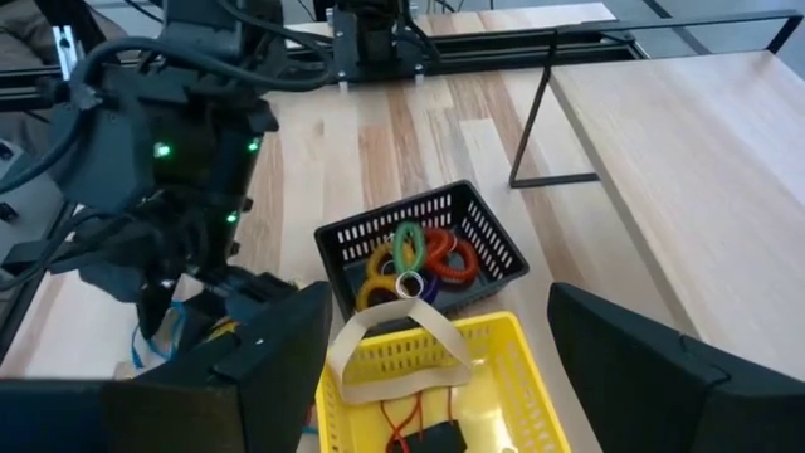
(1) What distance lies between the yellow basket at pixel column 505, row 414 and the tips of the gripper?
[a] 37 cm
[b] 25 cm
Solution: [b]
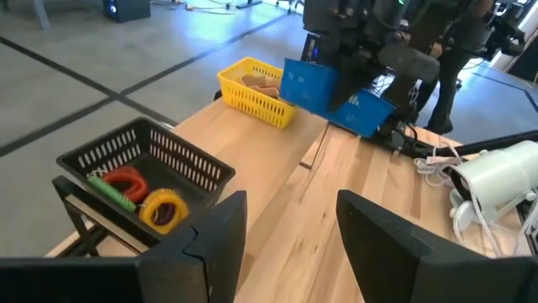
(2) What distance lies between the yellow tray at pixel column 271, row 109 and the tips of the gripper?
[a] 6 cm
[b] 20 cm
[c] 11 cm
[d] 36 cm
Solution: [d]
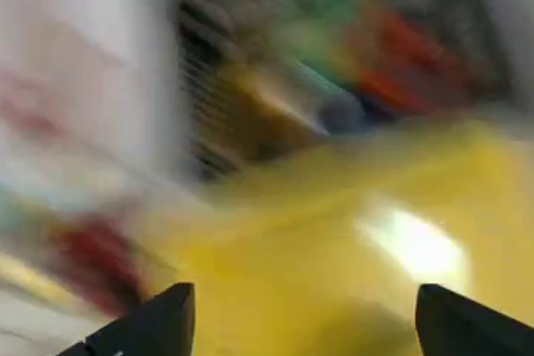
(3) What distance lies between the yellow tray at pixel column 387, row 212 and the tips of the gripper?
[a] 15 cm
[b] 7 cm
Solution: [a]
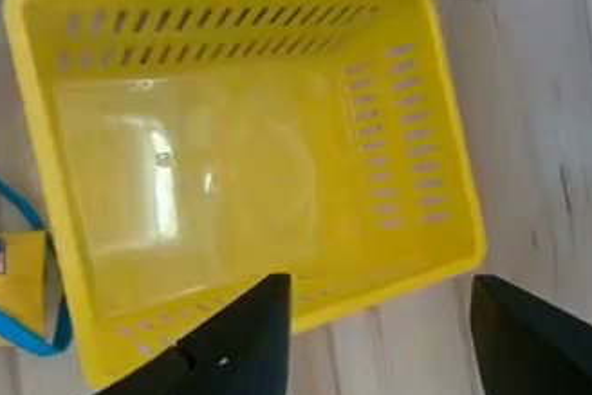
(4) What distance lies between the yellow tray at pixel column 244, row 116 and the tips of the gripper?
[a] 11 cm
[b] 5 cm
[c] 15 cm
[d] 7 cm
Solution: [c]
